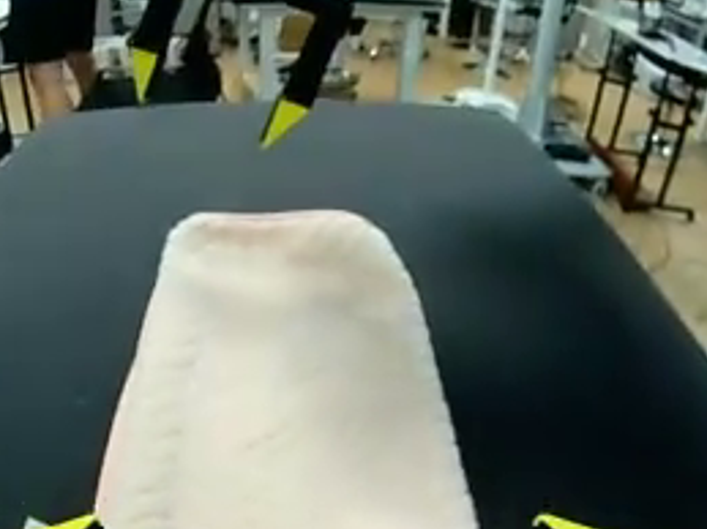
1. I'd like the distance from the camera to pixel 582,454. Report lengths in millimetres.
326
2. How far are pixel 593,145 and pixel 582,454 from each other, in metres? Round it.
2.61
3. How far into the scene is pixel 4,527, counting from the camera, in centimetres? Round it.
24
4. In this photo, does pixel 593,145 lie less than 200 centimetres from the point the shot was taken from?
no
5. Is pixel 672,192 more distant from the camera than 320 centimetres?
no
